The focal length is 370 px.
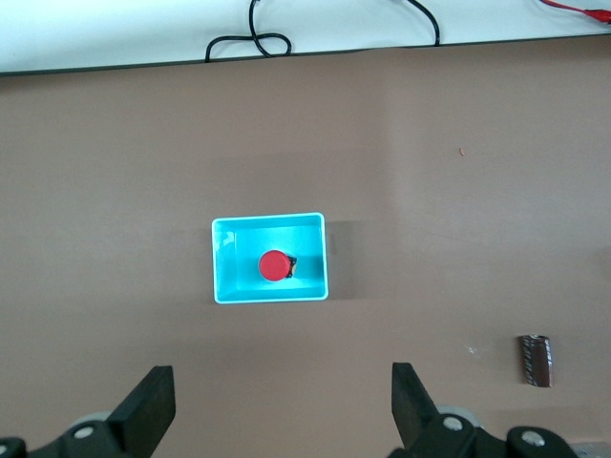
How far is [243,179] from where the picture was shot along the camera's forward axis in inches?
21.37

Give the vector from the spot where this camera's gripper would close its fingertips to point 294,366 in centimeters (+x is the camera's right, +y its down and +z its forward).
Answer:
(-0.9, 12.6, 35.6)

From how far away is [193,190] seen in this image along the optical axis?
0.548 metres

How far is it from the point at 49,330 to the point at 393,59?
65.3 centimetres

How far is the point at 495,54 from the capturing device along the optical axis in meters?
0.522

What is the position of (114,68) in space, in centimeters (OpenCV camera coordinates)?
(-30.4, -25.8, 57.4)

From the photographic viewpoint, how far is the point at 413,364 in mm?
507

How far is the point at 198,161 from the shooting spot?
0.550 metres

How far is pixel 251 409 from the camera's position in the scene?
522 millimetres

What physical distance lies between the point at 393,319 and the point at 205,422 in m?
0.306

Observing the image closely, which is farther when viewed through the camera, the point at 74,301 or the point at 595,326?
the point at 74,301

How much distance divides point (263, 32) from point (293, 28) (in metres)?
0.047

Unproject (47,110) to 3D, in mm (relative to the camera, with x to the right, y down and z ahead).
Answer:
(-411, -194, 576)

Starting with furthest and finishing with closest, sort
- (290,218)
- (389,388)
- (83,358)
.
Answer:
(83,358) > (389,388) > (290,218)

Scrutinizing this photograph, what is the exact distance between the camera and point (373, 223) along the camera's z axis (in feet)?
1.716

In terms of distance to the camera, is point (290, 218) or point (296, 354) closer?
point (290, 218)

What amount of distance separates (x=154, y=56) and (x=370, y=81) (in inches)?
13.22

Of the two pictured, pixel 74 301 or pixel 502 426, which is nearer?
pixel 502 426

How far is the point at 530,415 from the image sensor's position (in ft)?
1.609

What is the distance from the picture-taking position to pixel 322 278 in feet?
1.720

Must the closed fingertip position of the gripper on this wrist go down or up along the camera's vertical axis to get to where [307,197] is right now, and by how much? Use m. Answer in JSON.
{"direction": "up", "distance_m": 0.113}

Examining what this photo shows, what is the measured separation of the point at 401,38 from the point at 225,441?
2.077 ft

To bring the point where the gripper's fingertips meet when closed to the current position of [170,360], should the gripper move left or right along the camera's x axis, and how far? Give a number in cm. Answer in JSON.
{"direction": "left", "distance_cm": 19.1}

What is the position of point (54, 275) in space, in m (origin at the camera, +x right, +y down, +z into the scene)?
(-0.387, 0.064, 0.559)

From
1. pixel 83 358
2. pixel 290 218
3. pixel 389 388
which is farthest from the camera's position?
pixel 83 358

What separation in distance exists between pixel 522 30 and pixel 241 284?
54.2 cm

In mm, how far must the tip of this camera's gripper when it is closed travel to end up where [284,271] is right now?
289
